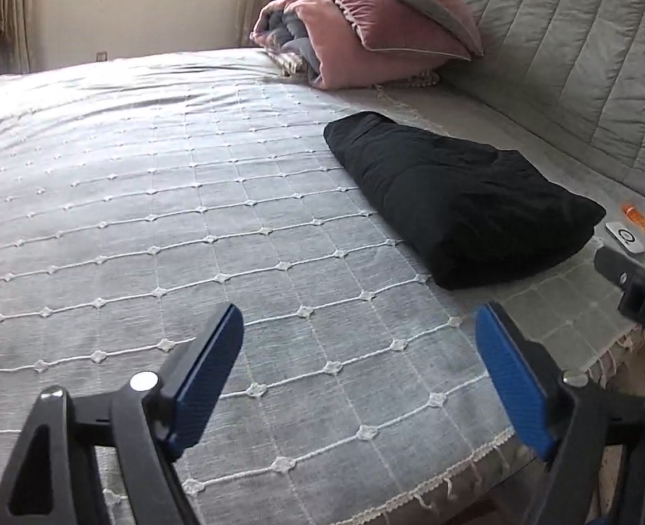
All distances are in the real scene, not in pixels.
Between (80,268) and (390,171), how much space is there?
43.4 cm

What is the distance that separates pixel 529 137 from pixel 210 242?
89.8 centimetres

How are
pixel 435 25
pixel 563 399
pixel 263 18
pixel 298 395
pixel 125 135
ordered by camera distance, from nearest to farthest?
1. pixel 563 399
2. pixel 298 395
3. pixel 125 135
4. pixel 435 25
5. pixel 263 18

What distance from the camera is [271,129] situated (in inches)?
28.04

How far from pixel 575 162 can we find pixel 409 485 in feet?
2.96

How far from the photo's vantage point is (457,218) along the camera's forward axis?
0.36 m

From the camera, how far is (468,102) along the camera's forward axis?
100.5 cm

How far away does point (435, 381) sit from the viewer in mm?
301

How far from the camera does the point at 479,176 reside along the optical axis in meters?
0.45

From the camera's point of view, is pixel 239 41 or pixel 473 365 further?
pixel 239 41

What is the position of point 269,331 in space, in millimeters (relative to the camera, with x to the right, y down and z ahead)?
(-51, 66, 337)

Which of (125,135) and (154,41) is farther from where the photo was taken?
(154,41)

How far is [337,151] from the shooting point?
0.61m

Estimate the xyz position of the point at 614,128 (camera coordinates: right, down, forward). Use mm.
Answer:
(741, -320, 631)

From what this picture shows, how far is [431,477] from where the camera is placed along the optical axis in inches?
9.24

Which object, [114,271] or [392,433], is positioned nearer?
[392,433]

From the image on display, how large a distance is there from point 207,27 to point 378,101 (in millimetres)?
1820

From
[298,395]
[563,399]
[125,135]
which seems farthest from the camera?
[125,135]

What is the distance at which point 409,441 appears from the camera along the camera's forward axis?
0.26m

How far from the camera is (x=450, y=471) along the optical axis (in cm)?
23.8

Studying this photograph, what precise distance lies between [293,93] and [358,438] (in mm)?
891

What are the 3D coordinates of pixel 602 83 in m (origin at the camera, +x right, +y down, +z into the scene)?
(0.730, -0.450, 0.630)

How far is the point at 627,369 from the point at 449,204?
1.152 ft
